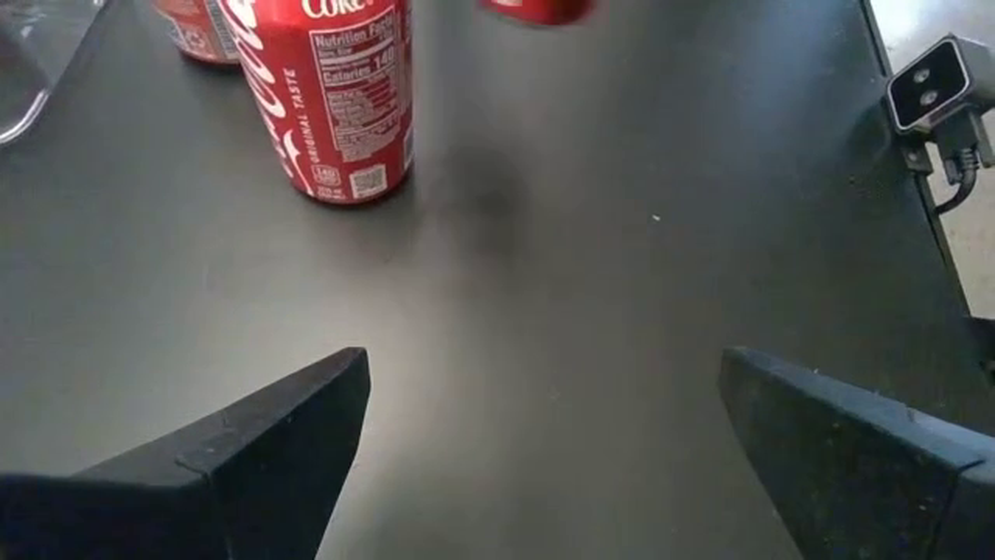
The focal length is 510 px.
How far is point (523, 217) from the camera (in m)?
0.262
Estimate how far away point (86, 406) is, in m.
0.198
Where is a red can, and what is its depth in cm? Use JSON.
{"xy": [322, 47], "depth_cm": 16.2}
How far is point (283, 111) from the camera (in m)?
0.189
